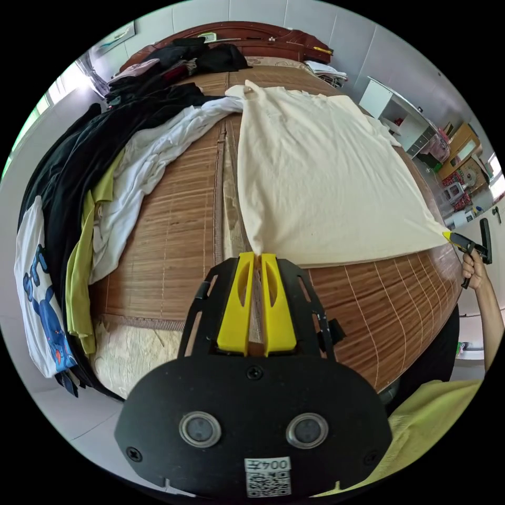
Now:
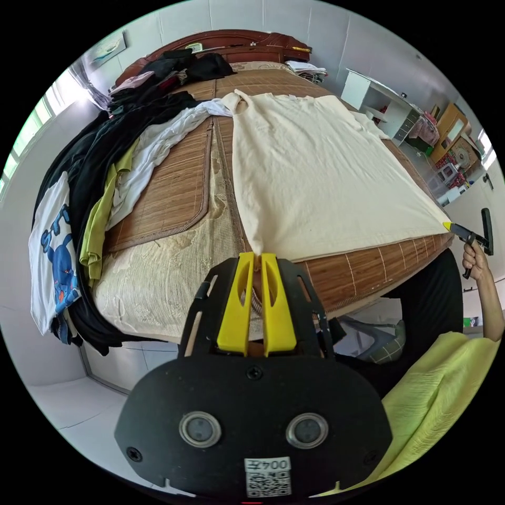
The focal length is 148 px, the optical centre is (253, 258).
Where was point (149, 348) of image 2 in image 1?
hidden
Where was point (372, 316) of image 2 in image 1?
hidden
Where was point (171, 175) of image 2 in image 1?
[167, 217]
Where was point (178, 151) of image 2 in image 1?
[176, 174]
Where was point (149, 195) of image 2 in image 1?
[137, 245]
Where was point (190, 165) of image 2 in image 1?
[194, 205]
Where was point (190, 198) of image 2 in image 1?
[196, 270]
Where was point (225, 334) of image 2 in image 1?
on the gripper
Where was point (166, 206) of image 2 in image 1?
[163, 276]
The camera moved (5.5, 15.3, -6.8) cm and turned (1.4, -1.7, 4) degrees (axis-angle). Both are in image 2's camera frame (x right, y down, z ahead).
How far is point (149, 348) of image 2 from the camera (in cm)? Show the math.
Same point in image 1: hidden, so can't triangulate
Estimated depth ≈ 77.8 cm
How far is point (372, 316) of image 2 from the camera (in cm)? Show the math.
Same point in image 1: hidden, so can't triangulate
Estimated depth ≈ 74.7 cm
